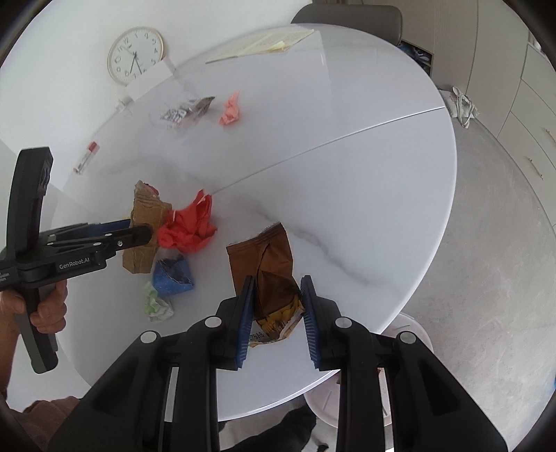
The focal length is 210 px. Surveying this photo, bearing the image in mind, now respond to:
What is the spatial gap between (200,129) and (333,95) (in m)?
0.220

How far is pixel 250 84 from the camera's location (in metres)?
0.343

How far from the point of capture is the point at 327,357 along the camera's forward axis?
0.206 ft

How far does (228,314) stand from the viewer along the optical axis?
0.085 meters

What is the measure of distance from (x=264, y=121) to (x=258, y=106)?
0.050 m

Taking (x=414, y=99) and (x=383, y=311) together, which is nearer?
(x=383, y=311)

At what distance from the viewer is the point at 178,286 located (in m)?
0.179

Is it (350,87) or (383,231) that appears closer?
(383,231)

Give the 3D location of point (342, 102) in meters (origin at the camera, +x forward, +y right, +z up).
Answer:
(0.255, 0.091, 0.178)

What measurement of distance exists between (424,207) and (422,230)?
0.081 feet

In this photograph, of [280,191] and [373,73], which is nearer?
[280,191]

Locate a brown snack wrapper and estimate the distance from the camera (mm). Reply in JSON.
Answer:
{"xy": [268, 264], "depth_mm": 126}

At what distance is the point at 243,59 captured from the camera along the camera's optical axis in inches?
16.97

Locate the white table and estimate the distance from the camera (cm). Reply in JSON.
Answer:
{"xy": [364, 146], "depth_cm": 21.5}

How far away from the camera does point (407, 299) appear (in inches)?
5.78

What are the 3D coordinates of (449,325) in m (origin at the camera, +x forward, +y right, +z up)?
(0.639, 0.753, -0.425)

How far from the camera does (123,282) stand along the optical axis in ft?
0.760

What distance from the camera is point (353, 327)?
7.2 cm

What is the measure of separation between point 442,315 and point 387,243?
0.879 meters
